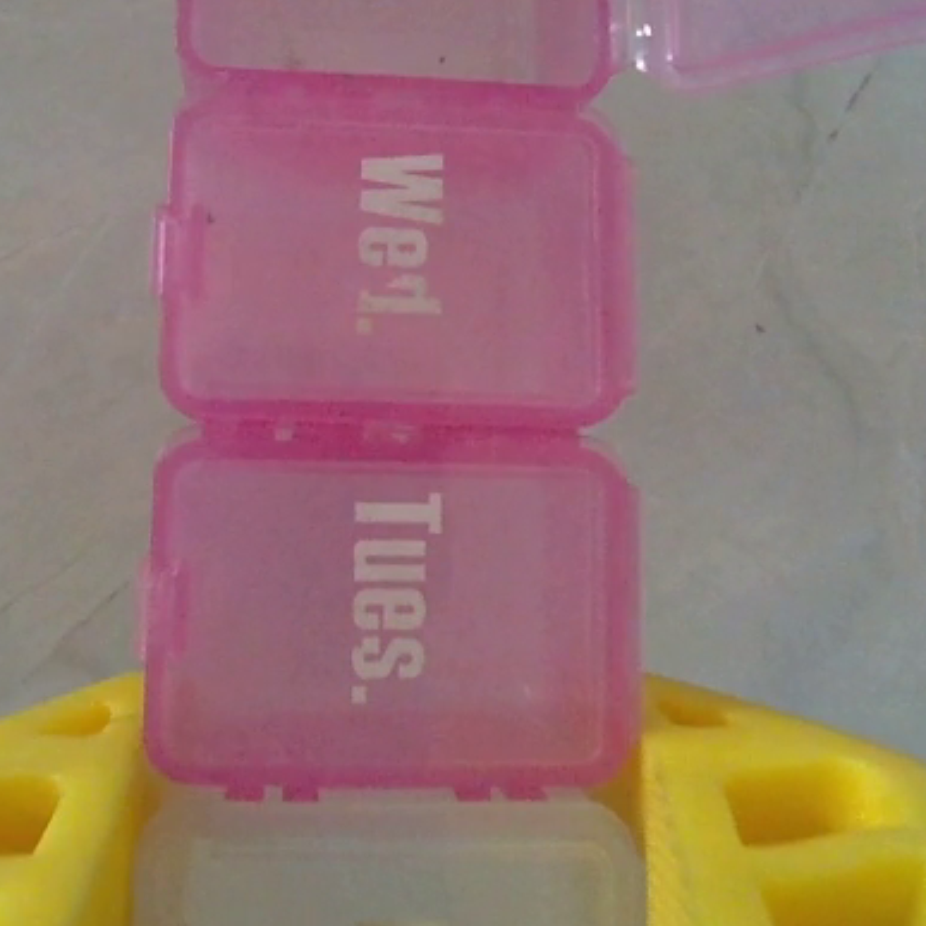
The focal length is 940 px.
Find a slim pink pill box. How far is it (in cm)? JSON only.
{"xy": [379, 616], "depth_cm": 7.2}
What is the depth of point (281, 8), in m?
0.077
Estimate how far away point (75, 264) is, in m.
0.151
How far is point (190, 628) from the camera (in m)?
0.071
